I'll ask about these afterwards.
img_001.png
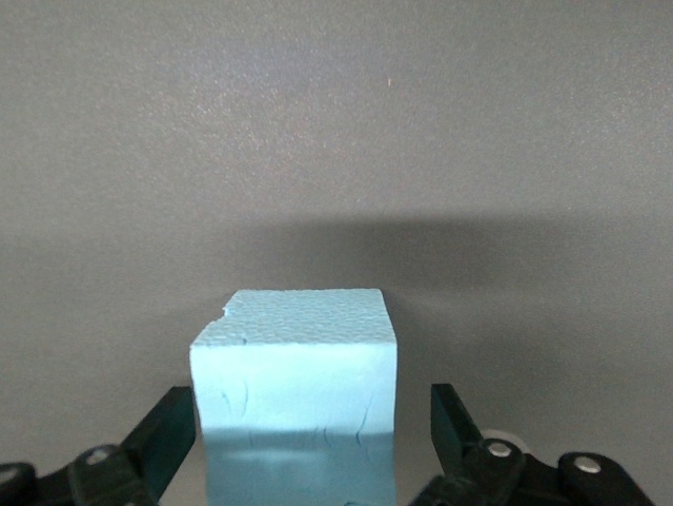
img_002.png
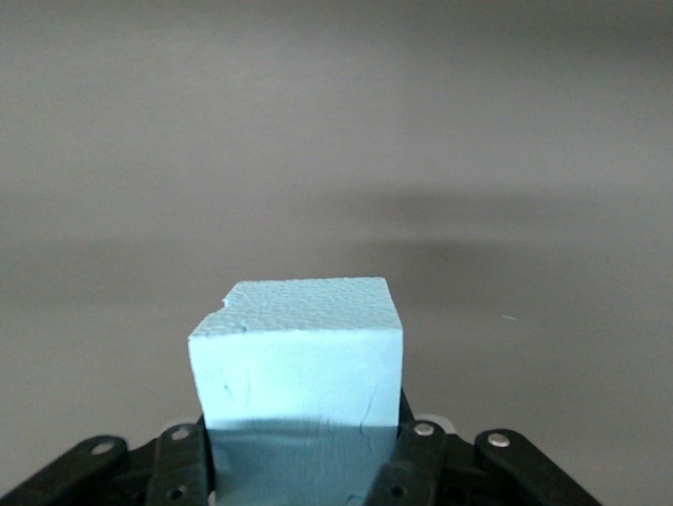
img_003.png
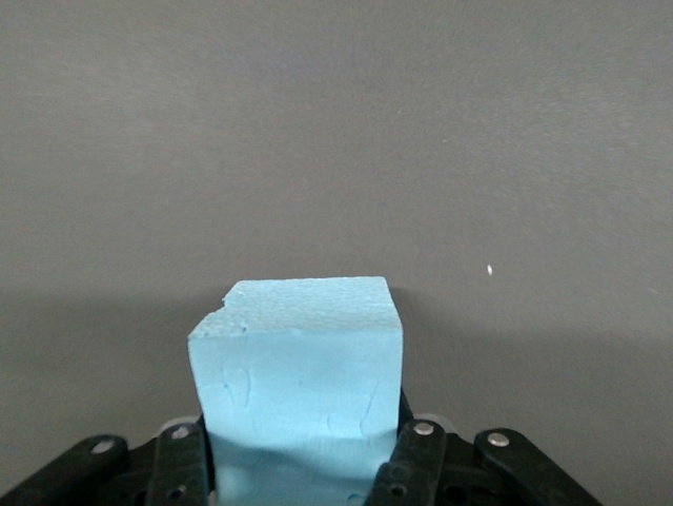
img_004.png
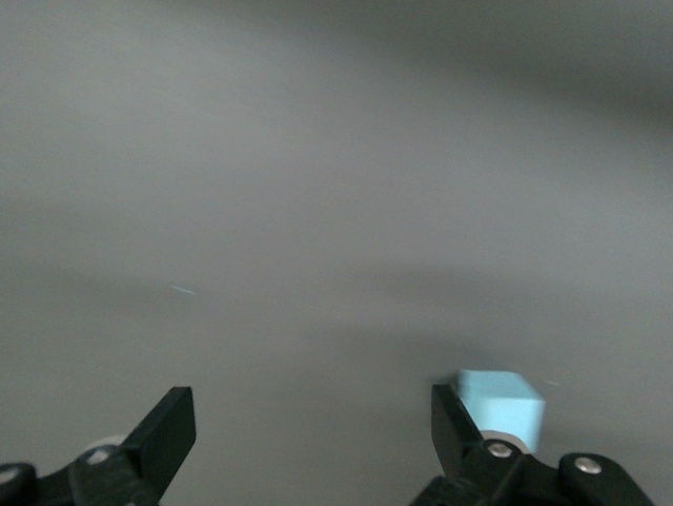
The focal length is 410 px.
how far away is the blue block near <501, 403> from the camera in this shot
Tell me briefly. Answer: Looks like 40.6 cm.
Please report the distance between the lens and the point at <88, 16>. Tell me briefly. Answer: It's 37.1 cm away.
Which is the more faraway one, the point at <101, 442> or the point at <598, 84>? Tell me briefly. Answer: The point at <101, 442> is more distant.
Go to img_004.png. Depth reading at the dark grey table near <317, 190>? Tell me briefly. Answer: It's roughly 41.1 cm from the lens.
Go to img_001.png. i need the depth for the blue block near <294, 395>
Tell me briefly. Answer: Depth: 10.8 cm.
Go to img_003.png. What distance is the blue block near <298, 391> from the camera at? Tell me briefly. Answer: It's roughly 11.0 cm from the lens.
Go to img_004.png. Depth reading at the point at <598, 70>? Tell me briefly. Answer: I'd say 39.2 cm.
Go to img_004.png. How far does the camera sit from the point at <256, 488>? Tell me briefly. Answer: The depth is 48.6 cm.
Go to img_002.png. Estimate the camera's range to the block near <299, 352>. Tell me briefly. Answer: It's about 10.9 cm away.
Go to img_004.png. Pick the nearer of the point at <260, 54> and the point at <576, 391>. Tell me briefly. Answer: That would be the point at <260, 54>.
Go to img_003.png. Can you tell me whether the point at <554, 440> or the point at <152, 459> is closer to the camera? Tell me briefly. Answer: Pretty sure it's the point at <152, 459>.
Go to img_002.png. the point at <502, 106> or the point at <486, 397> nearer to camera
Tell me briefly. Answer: The point at <502, 106>, it seems.
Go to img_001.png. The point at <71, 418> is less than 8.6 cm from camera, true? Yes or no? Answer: no
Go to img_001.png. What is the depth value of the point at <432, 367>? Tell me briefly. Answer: Around 17.2 cm.
